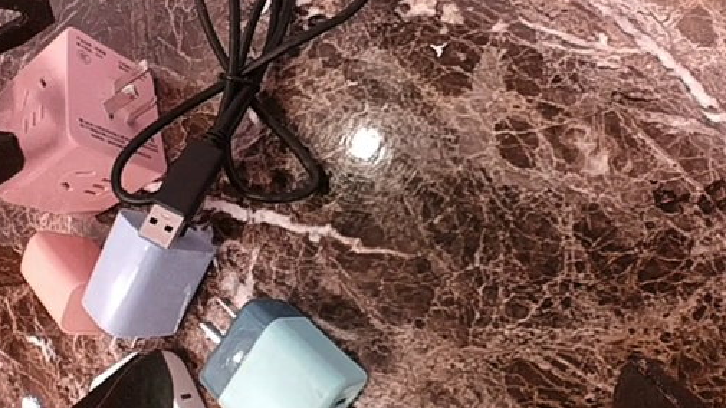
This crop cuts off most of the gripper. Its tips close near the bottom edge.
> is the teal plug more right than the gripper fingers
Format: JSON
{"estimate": false}
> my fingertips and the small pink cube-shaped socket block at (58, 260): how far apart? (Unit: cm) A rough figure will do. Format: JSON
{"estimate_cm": 16}
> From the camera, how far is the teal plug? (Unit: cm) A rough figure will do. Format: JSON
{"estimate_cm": 14}
